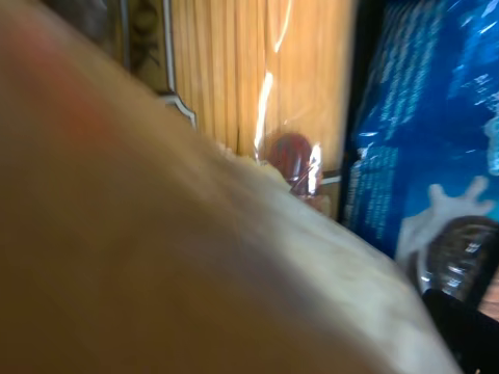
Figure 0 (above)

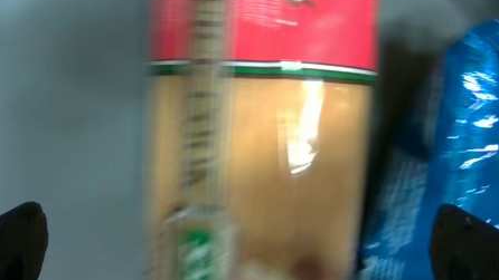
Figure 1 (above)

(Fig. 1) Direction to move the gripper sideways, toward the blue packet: right.
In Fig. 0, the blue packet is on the right.
